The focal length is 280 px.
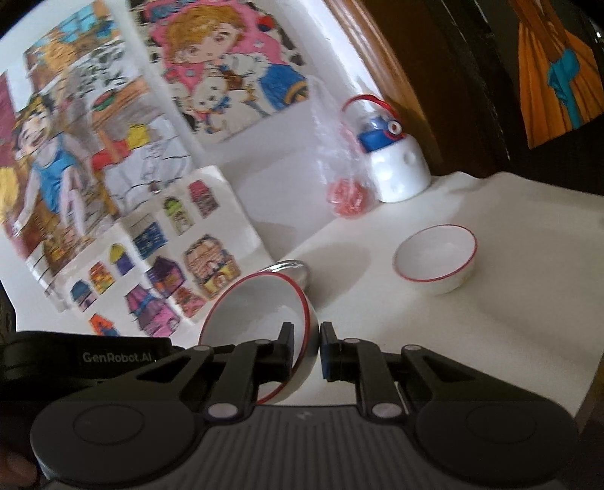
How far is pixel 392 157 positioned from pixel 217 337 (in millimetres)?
372

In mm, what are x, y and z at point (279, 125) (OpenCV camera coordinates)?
(-46, -245, 460)

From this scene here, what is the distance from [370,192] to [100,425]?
0.467m

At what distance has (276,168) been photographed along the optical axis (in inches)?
18.72

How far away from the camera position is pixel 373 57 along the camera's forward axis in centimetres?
39.5

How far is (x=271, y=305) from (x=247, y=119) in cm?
38.6

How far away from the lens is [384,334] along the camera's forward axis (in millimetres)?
242

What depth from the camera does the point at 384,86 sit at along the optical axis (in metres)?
0.435

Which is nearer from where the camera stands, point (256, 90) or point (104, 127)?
point (104, 127)

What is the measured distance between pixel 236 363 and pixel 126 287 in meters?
0.433

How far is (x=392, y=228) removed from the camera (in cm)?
39.2

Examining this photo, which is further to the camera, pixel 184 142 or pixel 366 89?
pixel 366 89

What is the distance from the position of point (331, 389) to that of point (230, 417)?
0.617ft

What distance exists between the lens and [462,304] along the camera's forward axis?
0.215 metres

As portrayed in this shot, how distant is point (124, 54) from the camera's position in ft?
1.003

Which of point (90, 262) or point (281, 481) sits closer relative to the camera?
point (281, 481)

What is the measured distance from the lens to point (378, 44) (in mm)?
369

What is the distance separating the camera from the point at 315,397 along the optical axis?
0.726 feet

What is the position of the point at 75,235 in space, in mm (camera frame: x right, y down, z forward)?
(-384, -44, 349)

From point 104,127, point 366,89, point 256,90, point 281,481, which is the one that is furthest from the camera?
point 366,89

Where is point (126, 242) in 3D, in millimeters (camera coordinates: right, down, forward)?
(-294, -31, 391)

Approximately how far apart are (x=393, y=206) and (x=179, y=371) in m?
0.438

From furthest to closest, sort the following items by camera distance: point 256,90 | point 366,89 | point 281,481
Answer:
1. point 366,89
2. point 256,90
3. point 281,481
